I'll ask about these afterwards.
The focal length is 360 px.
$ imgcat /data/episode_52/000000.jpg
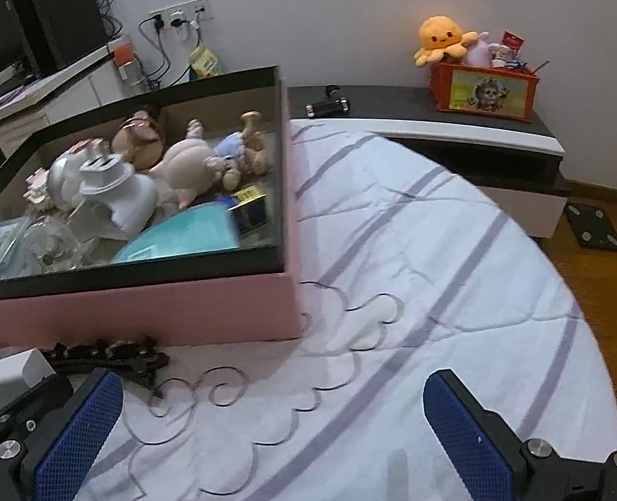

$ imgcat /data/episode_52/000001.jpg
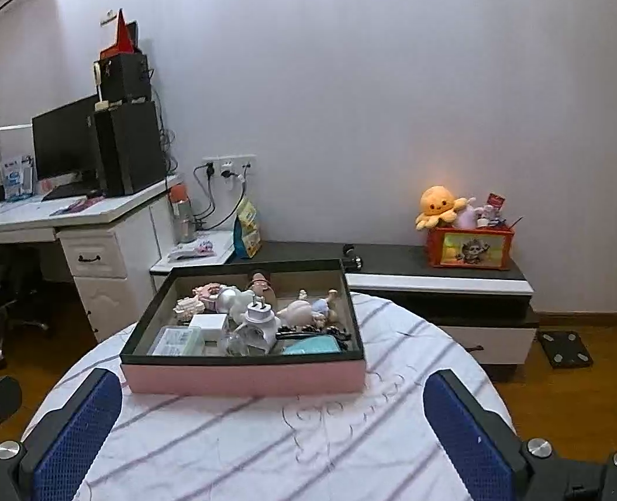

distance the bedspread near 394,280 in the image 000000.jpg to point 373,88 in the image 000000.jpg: 113.6 centimetres
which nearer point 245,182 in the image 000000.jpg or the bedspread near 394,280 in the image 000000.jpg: the bedspread near 394,280 in the image 000000.jpg
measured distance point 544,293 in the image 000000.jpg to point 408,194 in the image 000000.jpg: 10.8 centimetres
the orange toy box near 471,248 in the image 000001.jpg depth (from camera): 127.9 centimetres
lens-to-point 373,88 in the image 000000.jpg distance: 114.8 centimetres
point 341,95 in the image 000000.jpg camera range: 111.4 centimetres
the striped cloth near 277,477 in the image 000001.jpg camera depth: 28.3 centimetres
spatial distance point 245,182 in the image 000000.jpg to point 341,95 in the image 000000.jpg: 98.7 centimetres
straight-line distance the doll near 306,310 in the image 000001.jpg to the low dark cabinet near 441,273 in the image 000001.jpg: 95.8 centimetres
